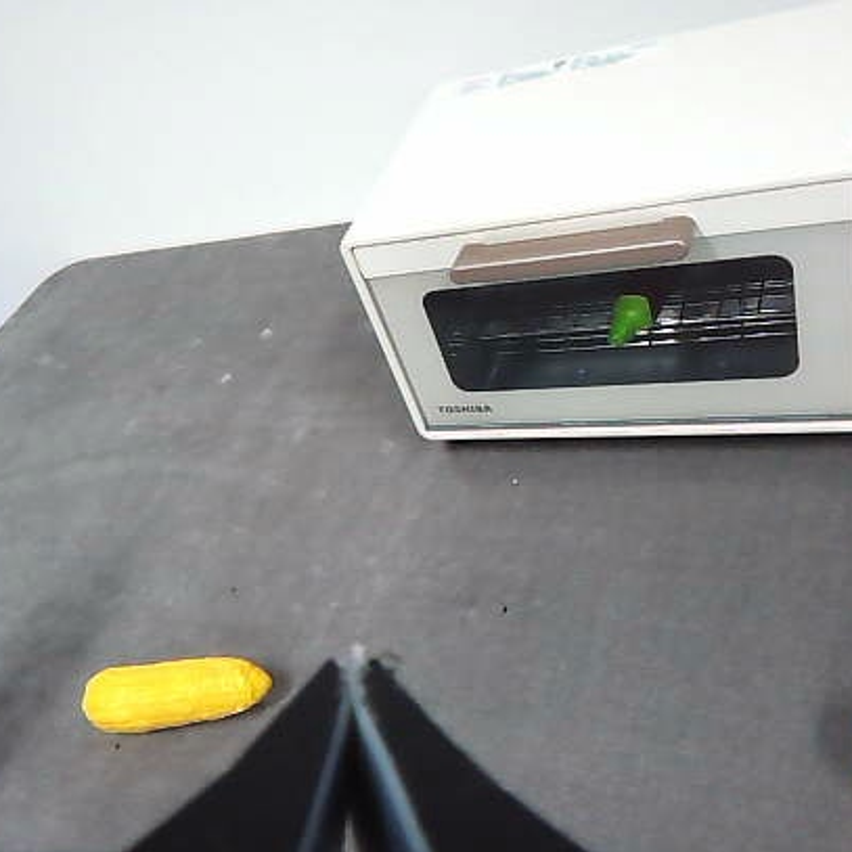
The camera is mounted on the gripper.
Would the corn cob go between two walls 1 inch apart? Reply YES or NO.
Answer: NO
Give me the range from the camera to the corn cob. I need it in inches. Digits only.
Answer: 24.1
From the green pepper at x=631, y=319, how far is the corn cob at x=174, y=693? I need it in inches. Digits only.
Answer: 14.7
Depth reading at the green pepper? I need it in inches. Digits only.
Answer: 22.9
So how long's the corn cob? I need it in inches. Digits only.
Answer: 5.2
